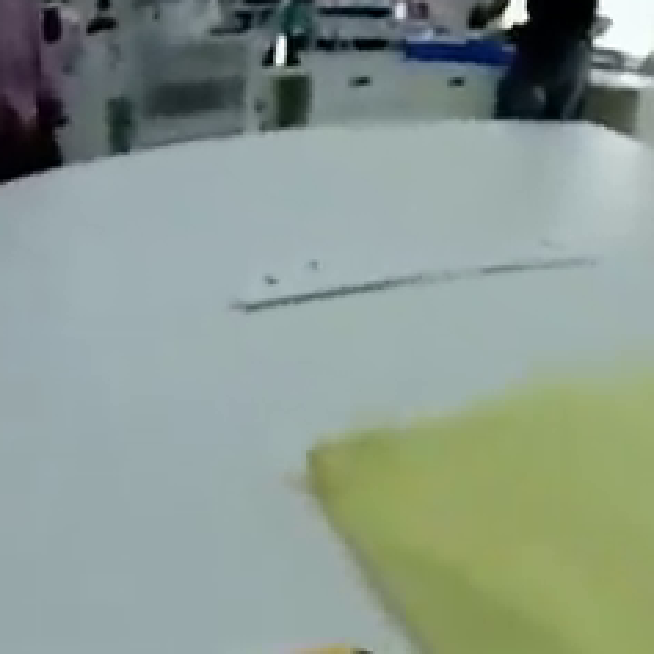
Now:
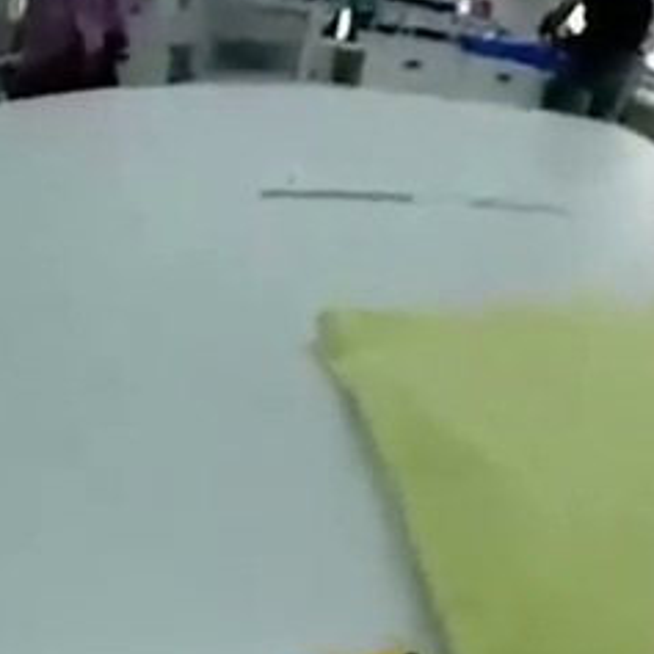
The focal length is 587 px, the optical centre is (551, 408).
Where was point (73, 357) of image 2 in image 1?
[66, 623]
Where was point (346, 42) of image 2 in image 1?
[287, 68]
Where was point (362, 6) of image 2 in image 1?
[297, 29]
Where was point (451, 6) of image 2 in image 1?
[386, 12]
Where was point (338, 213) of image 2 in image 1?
[325, 324]
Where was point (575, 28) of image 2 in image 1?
[518, 21]
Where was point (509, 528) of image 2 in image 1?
out of view
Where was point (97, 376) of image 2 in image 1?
[104, 653]
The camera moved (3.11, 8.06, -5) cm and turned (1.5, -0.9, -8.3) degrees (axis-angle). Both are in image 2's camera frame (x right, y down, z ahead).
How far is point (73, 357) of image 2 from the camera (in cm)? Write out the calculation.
Same point in image 1: (66, 623)
Lens distortion: too large to triangulate
Depth: about 20.1 cm
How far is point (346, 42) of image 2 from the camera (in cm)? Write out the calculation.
Same point in image 1: (287, 68)
Lens distortion: too large to triangulate
Depth: about 188.0 cm
